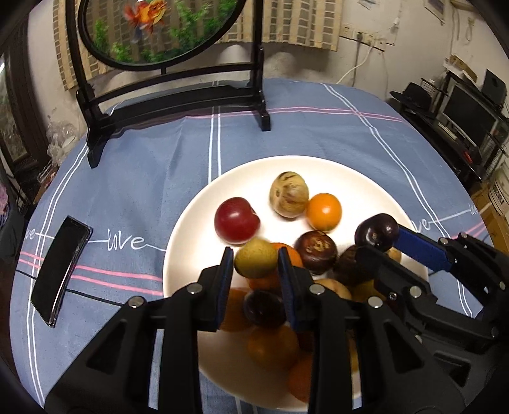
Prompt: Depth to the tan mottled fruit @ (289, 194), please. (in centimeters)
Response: 18.0

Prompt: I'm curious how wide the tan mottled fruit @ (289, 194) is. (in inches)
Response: 1.6

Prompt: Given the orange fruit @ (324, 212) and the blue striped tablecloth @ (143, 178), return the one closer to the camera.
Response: orange fruit

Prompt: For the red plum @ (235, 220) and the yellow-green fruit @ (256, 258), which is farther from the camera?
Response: red plum

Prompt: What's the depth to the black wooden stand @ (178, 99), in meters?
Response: 0.312

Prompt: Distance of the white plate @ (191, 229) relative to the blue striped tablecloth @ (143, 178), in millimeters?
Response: 131

